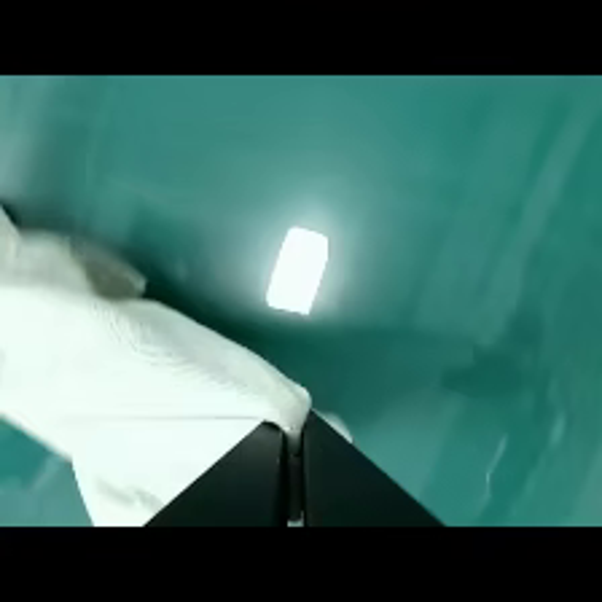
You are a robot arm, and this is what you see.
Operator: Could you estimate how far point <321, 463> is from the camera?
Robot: 13.3 cm.
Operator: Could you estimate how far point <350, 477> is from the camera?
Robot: 12.4 cm.
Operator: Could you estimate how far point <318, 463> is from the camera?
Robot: 13.4 cm.
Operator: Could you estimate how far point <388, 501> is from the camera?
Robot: 11.4 cm.
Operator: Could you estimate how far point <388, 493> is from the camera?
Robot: 11.7 cm.
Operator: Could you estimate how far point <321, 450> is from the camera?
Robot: 13.9 cm.
